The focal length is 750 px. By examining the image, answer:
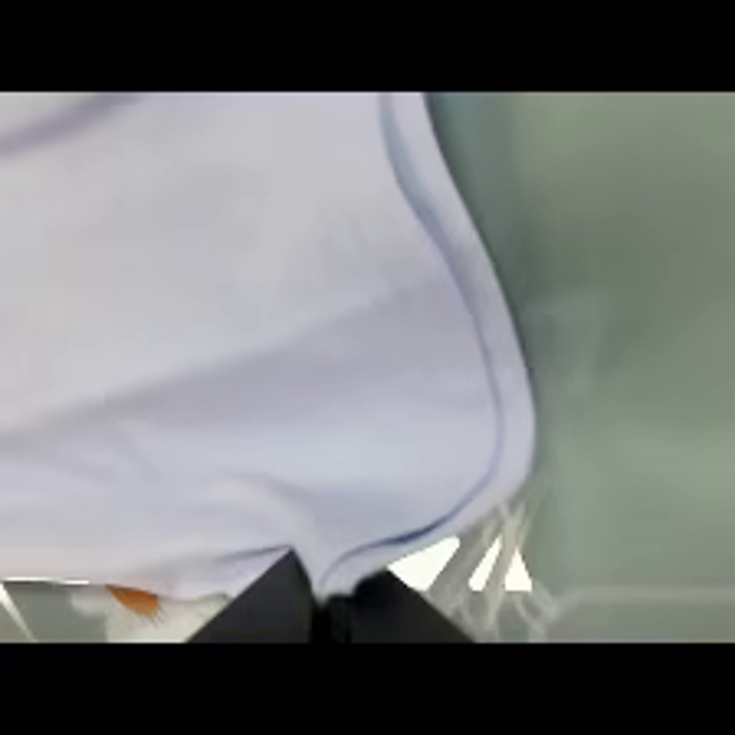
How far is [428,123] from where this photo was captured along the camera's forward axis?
16.4cm

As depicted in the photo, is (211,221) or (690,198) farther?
(211,221)

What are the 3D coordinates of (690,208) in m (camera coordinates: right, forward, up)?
(0.071, 0.144, 0.038)

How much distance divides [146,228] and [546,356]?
118 millimetres

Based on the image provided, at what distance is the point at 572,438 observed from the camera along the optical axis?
0.186 metres

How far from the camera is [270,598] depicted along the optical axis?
0.491 feet

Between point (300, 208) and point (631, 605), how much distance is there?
0.444ft

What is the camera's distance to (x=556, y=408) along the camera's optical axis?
0.606 ft

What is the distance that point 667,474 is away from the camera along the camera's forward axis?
176 millimetres

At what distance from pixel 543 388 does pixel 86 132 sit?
0.466 feet

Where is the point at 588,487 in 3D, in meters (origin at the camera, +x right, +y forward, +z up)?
(0.068, 0.190, -0.020)

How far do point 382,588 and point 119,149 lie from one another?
0.455 ft

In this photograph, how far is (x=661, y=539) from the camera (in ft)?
0.610

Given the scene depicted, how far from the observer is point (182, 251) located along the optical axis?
21.5 centimetres

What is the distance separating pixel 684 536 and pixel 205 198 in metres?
0.148

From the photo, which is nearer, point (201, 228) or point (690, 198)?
point (690, 198)

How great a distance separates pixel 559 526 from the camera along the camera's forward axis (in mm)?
201

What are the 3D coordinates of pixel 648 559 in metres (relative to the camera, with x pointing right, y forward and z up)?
(0.083, 0.191, -0.038)

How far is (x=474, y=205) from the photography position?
0.556ft

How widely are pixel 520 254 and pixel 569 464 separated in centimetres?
5.6
